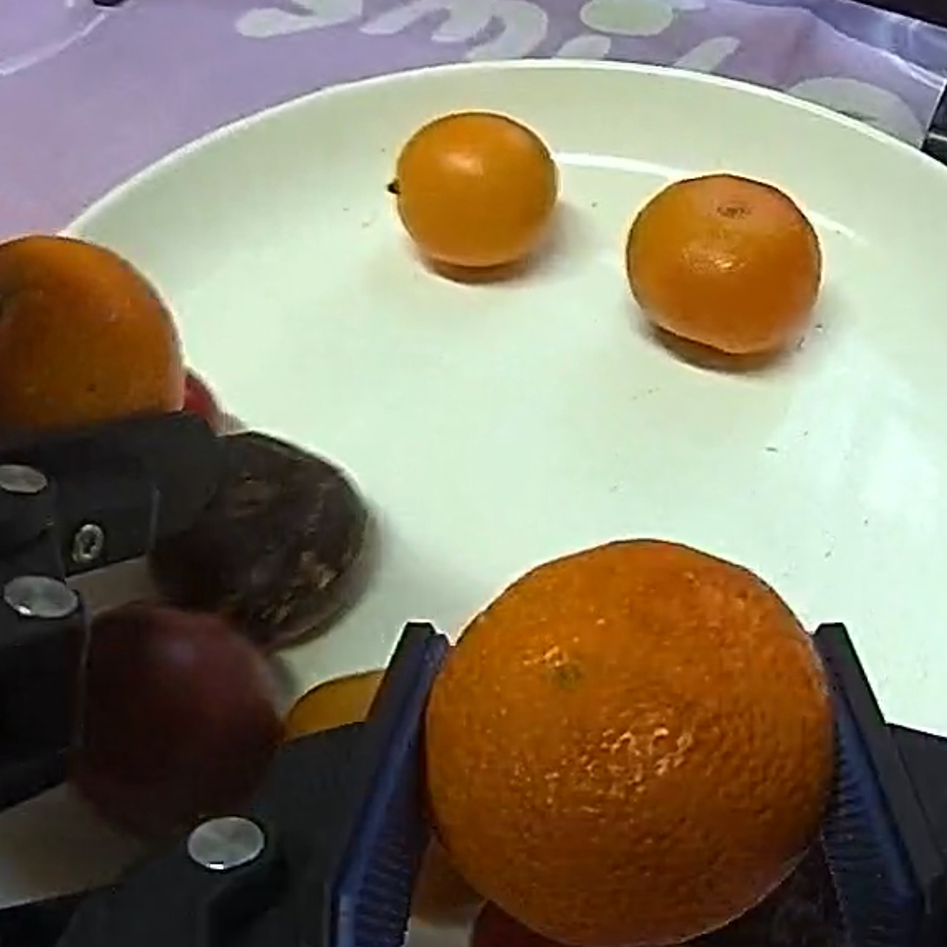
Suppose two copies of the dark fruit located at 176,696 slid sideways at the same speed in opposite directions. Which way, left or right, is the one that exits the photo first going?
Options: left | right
left
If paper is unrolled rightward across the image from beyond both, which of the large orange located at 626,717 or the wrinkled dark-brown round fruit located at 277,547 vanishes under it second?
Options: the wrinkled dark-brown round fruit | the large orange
the large orange
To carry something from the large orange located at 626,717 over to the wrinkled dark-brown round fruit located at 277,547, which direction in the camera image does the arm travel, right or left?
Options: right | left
left
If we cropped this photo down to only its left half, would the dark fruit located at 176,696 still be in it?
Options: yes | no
yes
